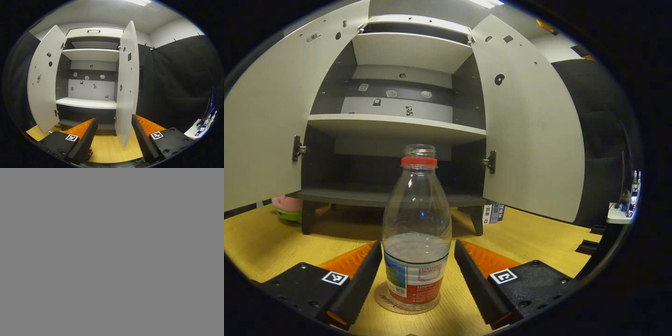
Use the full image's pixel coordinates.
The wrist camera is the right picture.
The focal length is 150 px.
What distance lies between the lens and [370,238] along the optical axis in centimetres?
31.7

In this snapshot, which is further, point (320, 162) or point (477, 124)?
point (477, 124)

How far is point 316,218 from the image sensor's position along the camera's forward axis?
0.319 metres

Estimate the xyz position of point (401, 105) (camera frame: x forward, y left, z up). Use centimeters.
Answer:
(59.8, 19.5, 32.6)

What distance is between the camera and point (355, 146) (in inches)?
19.89

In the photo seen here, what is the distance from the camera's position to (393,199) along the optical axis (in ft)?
0.387

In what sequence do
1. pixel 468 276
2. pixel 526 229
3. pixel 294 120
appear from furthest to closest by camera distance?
pixel 526 229, pixel 294 120, pixel 468 276

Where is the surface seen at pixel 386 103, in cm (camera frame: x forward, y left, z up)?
(57.0, 26.2, 33.2)

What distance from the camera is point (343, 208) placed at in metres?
0.462

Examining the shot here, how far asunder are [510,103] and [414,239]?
1.250 feet

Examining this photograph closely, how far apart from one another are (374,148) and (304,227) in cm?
42.5

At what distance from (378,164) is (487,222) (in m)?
0.507

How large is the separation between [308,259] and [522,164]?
51.4cm

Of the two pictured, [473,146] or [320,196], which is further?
[473,146]

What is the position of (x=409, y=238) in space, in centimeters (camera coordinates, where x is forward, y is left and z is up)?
(10.6, 2.9, -6.5)

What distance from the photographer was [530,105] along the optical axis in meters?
0.267

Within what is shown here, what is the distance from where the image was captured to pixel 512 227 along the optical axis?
48.6 cm

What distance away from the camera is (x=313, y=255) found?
6.32 inches

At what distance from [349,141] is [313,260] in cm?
50.7

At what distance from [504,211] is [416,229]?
1.731 feet

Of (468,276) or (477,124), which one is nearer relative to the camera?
(468,276)

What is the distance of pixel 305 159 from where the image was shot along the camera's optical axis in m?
0.247

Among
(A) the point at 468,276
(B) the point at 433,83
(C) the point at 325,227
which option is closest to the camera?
(A) the point at 468,276
